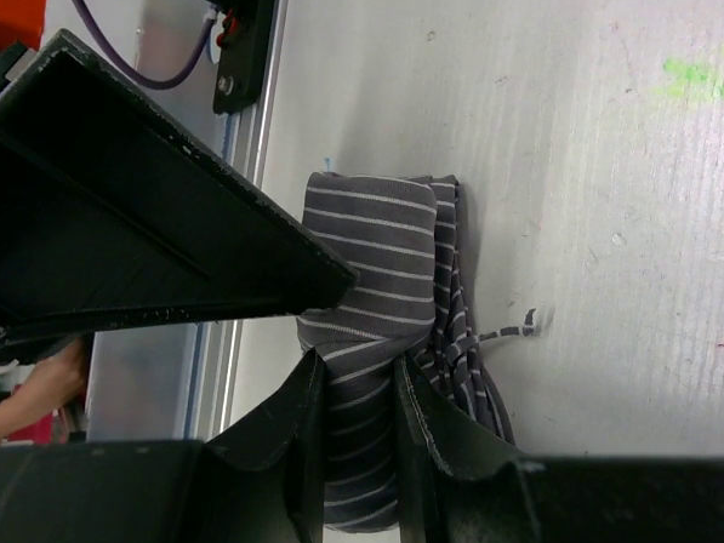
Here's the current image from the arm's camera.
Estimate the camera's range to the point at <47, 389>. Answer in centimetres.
76 cm or so.
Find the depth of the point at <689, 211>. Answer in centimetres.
I'd estimate 10 cm.
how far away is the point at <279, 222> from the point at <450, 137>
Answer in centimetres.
Close to 8 cm.
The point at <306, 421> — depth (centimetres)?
Its depth is about 9 cm.
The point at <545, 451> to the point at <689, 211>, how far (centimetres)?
I get 7 cm.
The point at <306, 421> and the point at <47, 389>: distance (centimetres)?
Approximately 84 cm.
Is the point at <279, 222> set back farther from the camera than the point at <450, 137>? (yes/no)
no
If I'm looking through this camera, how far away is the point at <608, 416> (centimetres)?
11 cm, roughly.
